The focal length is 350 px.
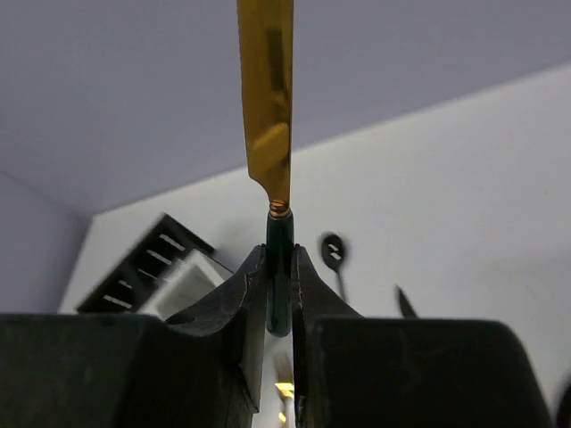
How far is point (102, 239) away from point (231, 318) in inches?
32.86

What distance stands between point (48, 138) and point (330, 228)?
0.548 m

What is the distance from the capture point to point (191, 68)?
521mm

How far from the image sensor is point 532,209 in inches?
16.76

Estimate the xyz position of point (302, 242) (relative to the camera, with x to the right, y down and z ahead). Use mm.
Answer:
(16, 47, 550)

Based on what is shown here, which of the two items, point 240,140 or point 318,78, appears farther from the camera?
point 240,140

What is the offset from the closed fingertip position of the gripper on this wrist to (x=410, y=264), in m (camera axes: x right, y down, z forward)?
(0.159, 0.050, 0.307)

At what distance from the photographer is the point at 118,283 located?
0.503m

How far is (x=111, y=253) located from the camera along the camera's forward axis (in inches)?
29.53

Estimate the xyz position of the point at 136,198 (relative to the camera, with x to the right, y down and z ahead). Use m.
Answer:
(-0.356, -0.031, 0.793)

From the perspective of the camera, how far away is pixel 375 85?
539mm

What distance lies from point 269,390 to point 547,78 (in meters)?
0.594

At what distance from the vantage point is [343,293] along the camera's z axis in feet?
1.563

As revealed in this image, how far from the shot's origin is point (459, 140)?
1.711ft

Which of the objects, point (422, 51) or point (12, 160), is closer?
point (422, 51)

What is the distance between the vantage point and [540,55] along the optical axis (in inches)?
19.39

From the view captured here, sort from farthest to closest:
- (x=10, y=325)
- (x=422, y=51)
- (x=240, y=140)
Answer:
1. (x=240, y=140)
2. (x=422, y=51)
3. (x=10, y=325)

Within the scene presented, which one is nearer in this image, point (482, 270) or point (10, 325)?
point (10, 325)

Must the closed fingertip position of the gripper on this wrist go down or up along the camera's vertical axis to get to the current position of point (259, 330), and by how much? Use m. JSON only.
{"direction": "down", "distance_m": 0.019}

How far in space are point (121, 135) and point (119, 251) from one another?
0.255 m

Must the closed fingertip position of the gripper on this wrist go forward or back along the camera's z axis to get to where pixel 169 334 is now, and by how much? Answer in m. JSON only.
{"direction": "back", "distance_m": 0.108}

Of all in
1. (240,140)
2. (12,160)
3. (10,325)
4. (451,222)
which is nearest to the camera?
(10,325)

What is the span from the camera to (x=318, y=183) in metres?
0.600

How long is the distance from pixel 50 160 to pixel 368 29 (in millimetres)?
646

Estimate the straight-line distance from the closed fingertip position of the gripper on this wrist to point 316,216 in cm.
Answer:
41.8

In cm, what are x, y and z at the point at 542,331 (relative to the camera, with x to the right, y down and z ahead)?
(25.9, 12.4, 35.9)

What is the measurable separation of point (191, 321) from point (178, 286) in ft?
1.281
